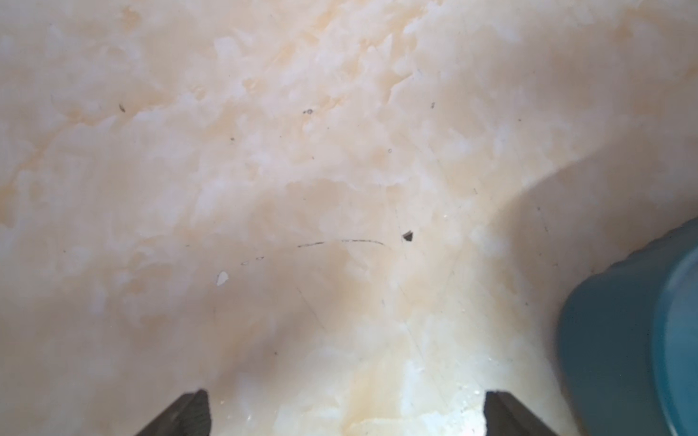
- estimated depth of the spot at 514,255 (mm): 189
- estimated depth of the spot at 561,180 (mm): 205
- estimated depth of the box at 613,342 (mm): 136
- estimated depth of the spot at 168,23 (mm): 183
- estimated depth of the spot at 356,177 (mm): 183
